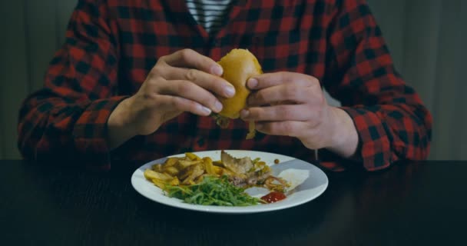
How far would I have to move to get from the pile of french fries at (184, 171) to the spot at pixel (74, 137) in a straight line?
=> ~22.5 cm
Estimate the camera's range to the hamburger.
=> It's roughly 88.1 cm from the lens.
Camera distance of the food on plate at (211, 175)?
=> Its depth is about 93.5 cm.
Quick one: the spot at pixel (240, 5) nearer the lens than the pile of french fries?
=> no
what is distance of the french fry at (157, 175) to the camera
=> That's 92.5 cm.
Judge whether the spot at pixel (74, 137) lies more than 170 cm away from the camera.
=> no
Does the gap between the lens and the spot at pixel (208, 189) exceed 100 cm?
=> no
